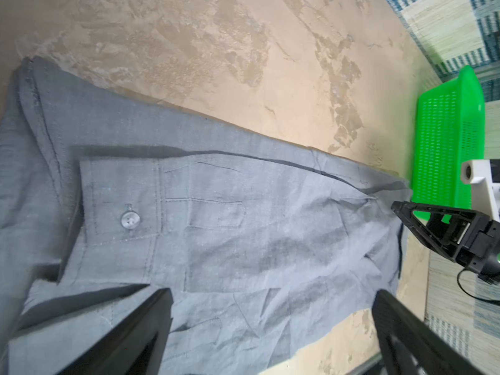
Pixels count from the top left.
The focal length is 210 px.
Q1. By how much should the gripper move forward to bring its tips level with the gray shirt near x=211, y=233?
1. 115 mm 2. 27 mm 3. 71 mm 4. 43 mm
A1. 1

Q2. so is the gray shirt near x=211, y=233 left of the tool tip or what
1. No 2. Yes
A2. 2

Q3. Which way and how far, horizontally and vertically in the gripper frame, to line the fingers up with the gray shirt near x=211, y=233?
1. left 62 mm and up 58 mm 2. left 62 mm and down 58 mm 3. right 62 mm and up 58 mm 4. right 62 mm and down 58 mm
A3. 2

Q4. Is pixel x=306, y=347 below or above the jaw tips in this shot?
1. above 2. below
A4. 2

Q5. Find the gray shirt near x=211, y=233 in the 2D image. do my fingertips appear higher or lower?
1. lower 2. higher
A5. 1

